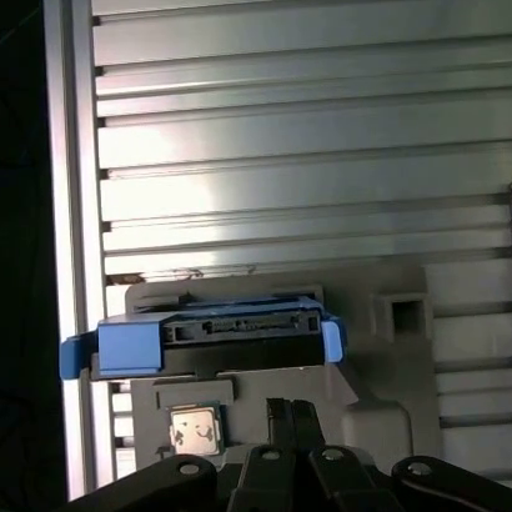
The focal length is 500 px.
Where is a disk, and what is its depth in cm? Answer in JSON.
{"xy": [209, 346], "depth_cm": 20.8}
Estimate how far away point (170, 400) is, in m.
0.344
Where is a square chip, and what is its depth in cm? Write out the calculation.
Pixel: (195, 430)
Endpoints: (170, 430), (220, 430)
Apparent size = 220 − 170 = 50 px
True size ≈ 3.4 cm
Depth = focal length × true size / apparent size = 500 × 3.4 / 50 = 34.0 cm
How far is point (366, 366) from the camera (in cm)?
35.2
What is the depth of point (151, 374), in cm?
20.6
